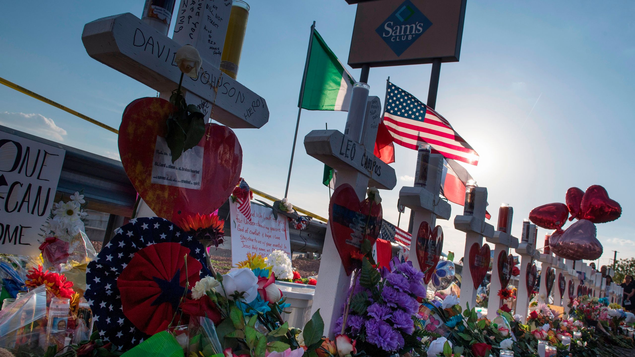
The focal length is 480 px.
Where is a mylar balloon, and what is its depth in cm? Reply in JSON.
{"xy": [578, 242], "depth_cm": 397.1}
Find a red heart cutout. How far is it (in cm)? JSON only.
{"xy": [207, 163], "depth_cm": 129.3}
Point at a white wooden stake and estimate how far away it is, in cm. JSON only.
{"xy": [359, 178], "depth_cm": 158.1}
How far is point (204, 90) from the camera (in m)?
1.272
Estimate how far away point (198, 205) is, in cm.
126.6
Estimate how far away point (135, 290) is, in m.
1.023
